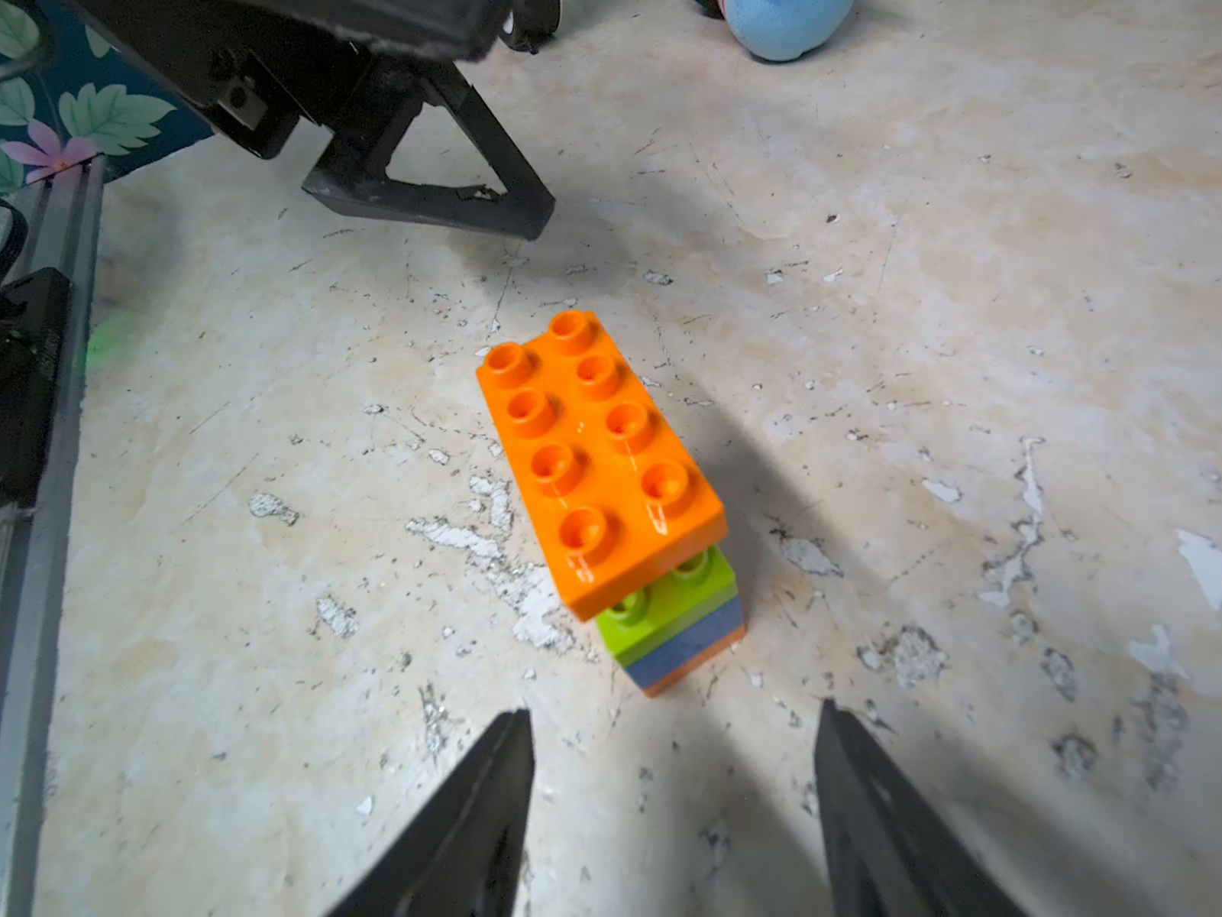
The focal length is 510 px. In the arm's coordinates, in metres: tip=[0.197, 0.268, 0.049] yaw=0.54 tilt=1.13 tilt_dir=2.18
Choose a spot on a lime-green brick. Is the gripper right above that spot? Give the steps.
Lime-green brick: at (693, 590)
Going straight down, the gripper lands at: (683, 775)
Gap right in the image: about 0.008 m
Gap up in the image: about 0.028 m
Image right, in the arm's axes = (cos(yaw), sin(yaw)) = (cos(0.54), sin(0.54)) = (0.858, 0.514)
Image up, in the arm's axes = (-sin(yaw), cos(yaw)) = (-0.514, 0.858)
Move = gap right * image right + gap up * image up = 0.008 * (0.858, 0.514) + 0.028 * (-0.514, 0.858) = (-0.008, 0.028) m
Goal = tip + move = (0.197, 0.268) + (-0.008, 0.028) = (0.189, 0.296) m
Length of the move = sqrt((-0.008)^2 + 0.028^2) = 0.029 m
Lined up (within 0.02 m)? 0.029 >= 0.02, so no
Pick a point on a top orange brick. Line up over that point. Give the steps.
Top orange brick: at (627, 513)
Going straight down, the gripper lands at: (683, 775)
Gap right in the image: about -0.001 m
Gap up in the image: about 0.030 m
Image right, in the arm's axes = (cos(yaw), sin(yaw)) = (cos(0.54), sin(0.54)) = (0.858, 0.514)
Image up, in the arm's axes = (-sin(yaw), cos(yaw)) = (-0.514, 0.858)
Move = gap right * image right + gap up * image up = -0.001 * (0.858, 0.514) + 0.030 * (-0.514, 0.858) = (-0.016, 0.025) m
Goal = tip + move = (0.197, 0.268) + (-0.016, 0.025) = (0.181, 0.293) m
Length of the move = sqrt((-0.016)^2 + 0.025^2) = 0.030 m
Lined up before the move (within 0.02 m)? 0.030 >= 0.02, so no
